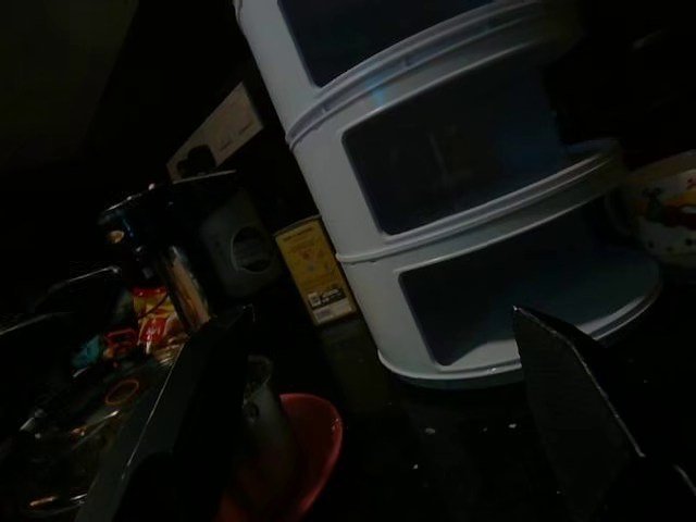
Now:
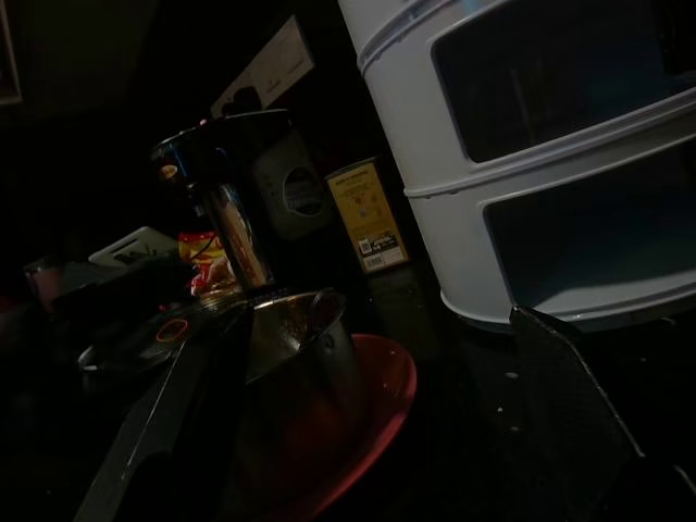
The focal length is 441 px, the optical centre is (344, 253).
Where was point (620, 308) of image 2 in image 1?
hidden
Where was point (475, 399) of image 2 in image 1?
[396, 456]
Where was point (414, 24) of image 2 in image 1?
[327, 116]
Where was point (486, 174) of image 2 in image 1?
[399, 245]
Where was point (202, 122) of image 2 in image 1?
[151, 186]
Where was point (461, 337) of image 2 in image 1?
[393, 392]
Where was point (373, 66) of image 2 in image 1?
[299, 147]
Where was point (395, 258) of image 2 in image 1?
[343, 309]
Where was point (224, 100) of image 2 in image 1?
[179, 157]
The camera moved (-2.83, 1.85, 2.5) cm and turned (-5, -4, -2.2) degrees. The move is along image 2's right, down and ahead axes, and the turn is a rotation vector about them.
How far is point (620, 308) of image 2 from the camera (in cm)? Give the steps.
In image 1: hidden, so can't triangulate
Depth by eye ≈ 25.6 cm
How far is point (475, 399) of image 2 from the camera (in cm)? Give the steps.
In image 1: (396, 456)
Lens distortion: small
With the camera's turn undone = (396, 456) rotated by (5, 4, 2.2) degrees = (418, 415)
Shift in x = 418 - 475 = -57 px
Pixels from centre = 418 - 344 = 74 px
Depth = (focal length × move right - pixels from centre × move ahead) / shift = (441 × (-2.83) - 74 × 2.5) / (-57) = (-1248.03 - 185) / (-57) = -1433.03 / (-57) = 25.1 cm
